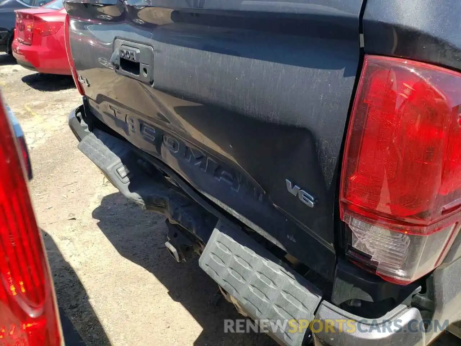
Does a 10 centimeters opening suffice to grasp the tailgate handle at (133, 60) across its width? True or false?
False.
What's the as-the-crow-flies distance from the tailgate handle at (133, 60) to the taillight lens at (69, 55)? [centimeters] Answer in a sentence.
The Euclidean distance from the tailgate handle at (133, 60) to the taillight lens at (69, 55) measures 72.5 centimeters.
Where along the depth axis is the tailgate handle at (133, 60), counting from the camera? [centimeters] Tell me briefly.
The tailgate handle at (133, 60) sits 284.9 centimeters from the camera.
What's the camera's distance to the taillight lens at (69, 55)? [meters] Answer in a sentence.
The range from the camera to the taillight lens at (69, 55) is 3.426 meters.
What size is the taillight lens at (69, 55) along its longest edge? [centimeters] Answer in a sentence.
The actual length of the taillight lens at (69, 55) is close to 43.1 centimeters.
